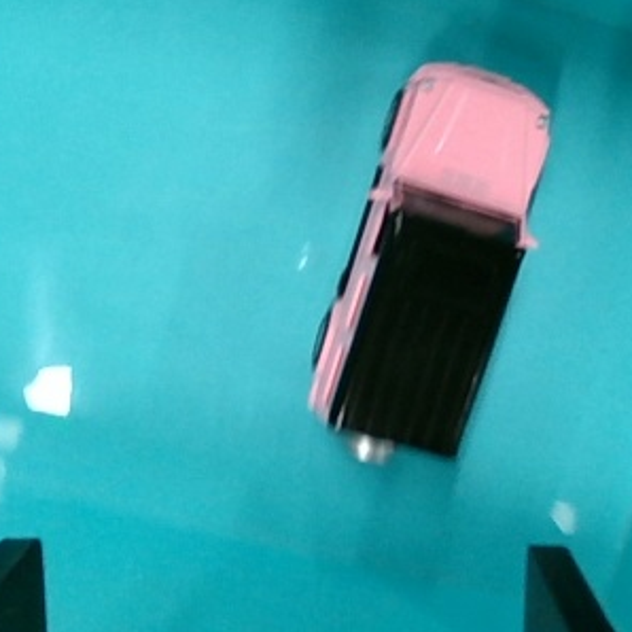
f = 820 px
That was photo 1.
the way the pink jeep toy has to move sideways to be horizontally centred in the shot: left.
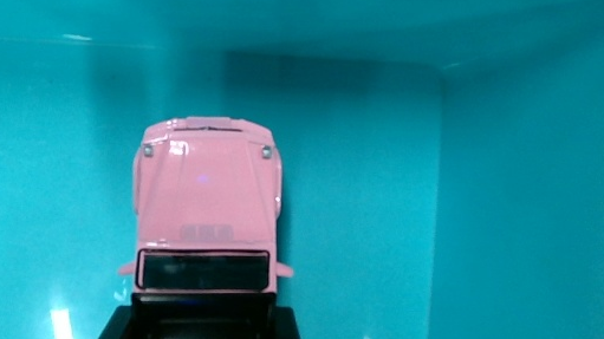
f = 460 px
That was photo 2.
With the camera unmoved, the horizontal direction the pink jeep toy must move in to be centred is right.
